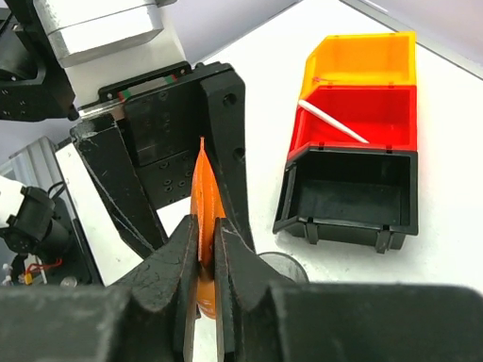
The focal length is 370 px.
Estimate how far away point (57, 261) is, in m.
0.620
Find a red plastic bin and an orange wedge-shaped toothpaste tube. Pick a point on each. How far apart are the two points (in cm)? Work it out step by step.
Red plastic bin: at (379, 113), depth ≈ 59.1 cm
Orange wedge-shaped toothpaste tube: at (208, 207), depth ≈ 13.3 cm
Gap in the image plane ≈ 29.2 cm
Depth gap = 59.1 − 13.3 = 45.8 cm
Total distance = √(gap in the image plane² + depth gap²) = √(29.2² + 45.8²) = 54.3 cm
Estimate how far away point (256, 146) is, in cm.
65.8
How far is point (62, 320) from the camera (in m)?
0.031
